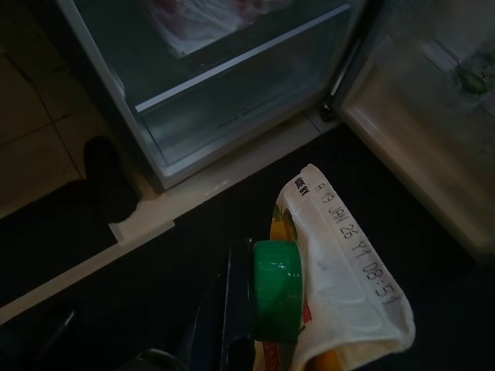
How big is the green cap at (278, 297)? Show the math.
True size ≈ 2.6 cm
Edge pixels: (278, 241), (278, 342)
Apparent size = 342 - 241 = 101 px
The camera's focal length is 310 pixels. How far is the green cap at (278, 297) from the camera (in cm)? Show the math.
Depth = focal length × true size / apparent size = 310 × 2.6 / 101 = 8.0 cm
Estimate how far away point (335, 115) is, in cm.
82.7
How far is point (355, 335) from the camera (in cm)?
6.5
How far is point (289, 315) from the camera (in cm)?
7.9
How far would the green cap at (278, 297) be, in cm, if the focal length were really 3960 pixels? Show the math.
Depth = focal length × true size / apparent size = 3960 × 2.6 / 101 = 101.9 cm
